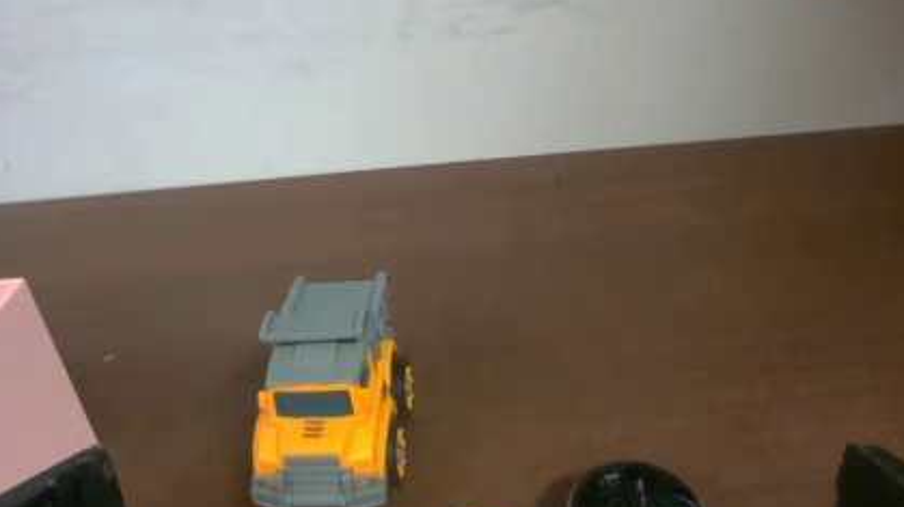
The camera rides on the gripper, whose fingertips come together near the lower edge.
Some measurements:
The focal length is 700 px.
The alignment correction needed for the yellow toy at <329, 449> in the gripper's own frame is 5 centimetres left and 12 centimetres down.
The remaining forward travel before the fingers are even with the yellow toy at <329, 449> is 15 centimetres.
